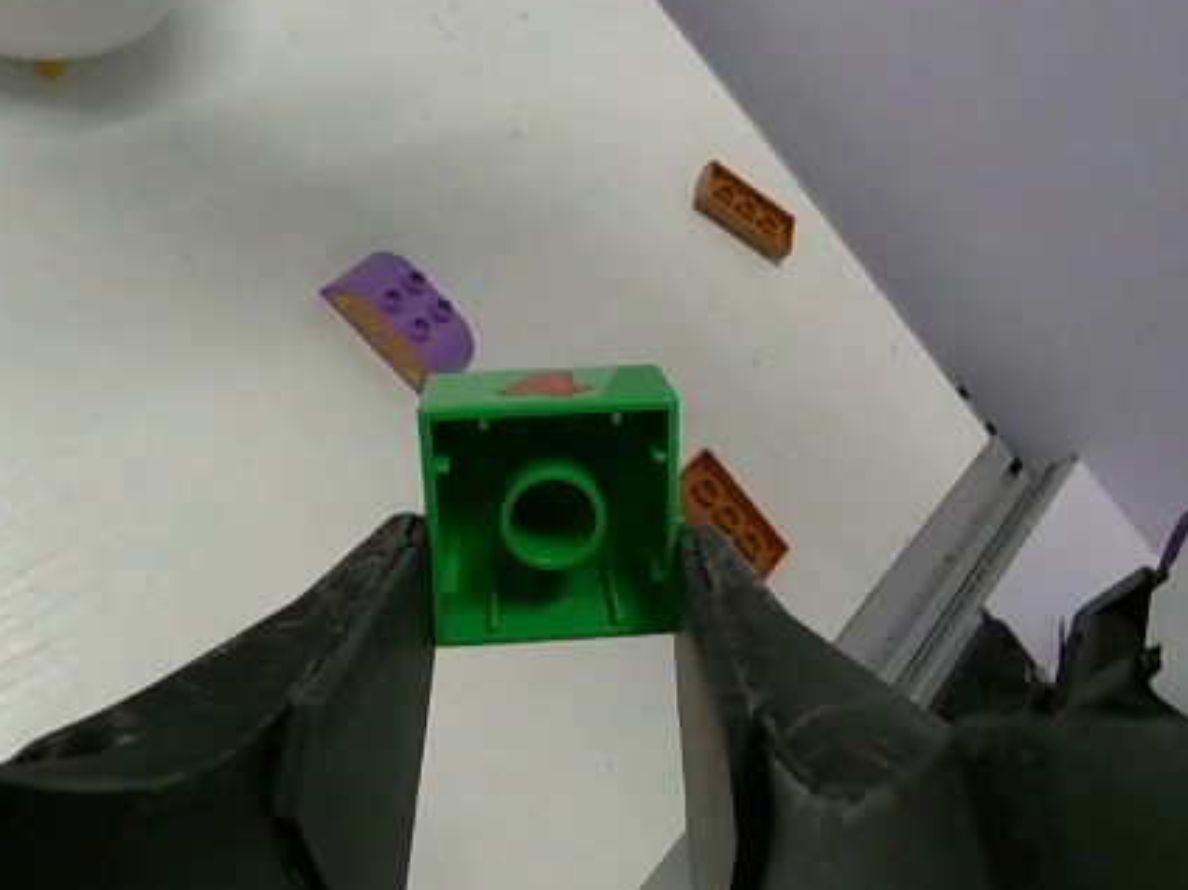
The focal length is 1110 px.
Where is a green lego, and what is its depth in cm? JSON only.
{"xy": [551, 467], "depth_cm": 14.1}
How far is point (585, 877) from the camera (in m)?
0.406
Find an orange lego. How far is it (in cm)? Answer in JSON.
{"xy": [726, 200], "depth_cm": 62.8}
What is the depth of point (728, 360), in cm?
58.3
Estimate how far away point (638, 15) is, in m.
0.685
